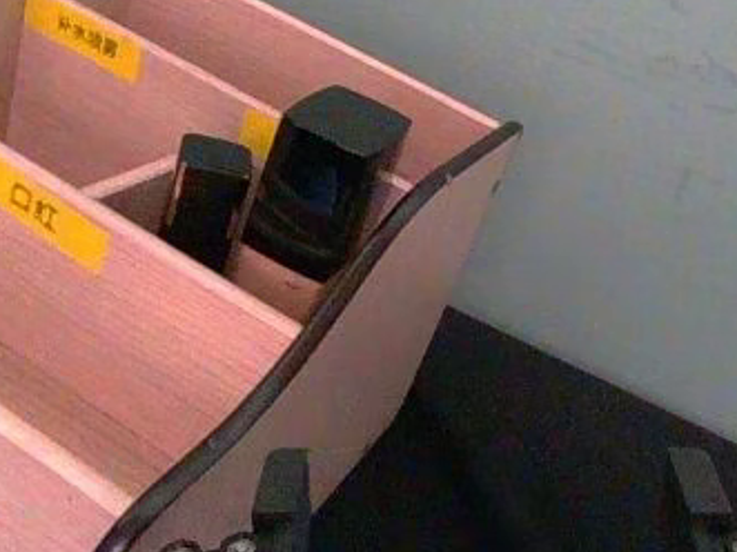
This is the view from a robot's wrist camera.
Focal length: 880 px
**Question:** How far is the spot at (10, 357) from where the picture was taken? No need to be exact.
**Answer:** roughly 27 cm

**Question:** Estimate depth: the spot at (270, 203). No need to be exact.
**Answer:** roughly 23 cm

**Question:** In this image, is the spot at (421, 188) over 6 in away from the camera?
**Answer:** yes

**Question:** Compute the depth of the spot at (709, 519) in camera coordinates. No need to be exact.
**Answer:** roughly 14 cm

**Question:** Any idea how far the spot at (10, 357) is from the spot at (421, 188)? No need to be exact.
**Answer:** roughly 13 cm

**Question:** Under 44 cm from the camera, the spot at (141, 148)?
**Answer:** yes

